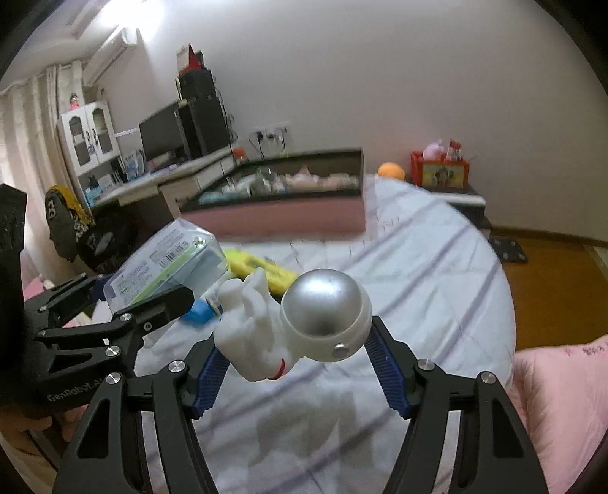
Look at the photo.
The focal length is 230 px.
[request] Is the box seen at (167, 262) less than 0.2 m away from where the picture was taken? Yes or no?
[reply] Yes
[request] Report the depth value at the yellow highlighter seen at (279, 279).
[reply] 0.197 m
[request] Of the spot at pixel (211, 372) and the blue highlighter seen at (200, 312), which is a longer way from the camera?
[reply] The blue highlighter seen at (200, 312)
